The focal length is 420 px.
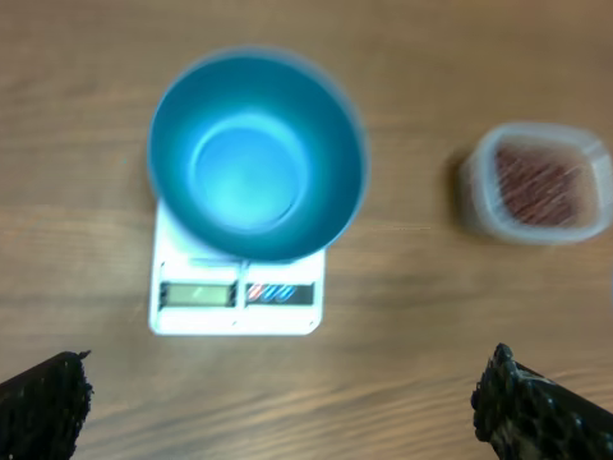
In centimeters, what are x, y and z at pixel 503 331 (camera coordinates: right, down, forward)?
(22.3, 11.5, 47.5)

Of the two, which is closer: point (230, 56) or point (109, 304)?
point (230, 56)

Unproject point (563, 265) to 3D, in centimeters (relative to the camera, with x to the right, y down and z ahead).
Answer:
(31.6, 4.3, 51.8)

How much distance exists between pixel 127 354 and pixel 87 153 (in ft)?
0.596

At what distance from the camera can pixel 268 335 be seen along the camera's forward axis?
39.1 cm

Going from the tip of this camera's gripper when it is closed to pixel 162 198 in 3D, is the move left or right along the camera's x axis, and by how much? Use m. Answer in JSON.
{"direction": "left", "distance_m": 0.095}

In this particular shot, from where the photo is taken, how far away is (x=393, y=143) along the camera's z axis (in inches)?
18.45

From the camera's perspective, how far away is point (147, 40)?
399 mm

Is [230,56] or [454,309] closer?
[230,56]

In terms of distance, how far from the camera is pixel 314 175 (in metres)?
0.390

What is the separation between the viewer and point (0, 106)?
13.74 inches

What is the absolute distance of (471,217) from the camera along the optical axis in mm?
446

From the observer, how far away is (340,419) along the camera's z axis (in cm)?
40.1

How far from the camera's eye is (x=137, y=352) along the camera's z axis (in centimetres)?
35.3

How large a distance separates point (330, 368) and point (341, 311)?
5.7cm

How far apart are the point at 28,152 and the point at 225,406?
0.930ft

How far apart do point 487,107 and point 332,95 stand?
0.880 ft

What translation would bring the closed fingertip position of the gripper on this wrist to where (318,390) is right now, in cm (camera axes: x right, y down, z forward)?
(1.6, 12.0, 30.3)

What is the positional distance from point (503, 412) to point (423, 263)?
0.374 meters

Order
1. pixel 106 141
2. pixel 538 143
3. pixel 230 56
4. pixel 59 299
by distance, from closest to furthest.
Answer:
pixel 230 56 < pixel 59 299 < pixel 106 141 < pixel 538 143

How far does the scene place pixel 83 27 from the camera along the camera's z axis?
382 mm

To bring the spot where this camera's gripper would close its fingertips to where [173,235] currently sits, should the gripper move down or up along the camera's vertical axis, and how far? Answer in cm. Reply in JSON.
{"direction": "up", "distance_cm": 2.9}

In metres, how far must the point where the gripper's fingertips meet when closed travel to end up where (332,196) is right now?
0.280

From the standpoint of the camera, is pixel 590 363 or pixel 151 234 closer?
pixel 151 234

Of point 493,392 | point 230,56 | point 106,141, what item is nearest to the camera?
point 493,392

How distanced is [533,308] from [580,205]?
0.129 metres

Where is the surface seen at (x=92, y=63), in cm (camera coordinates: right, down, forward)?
(-20.1, -15.6, 38.0)
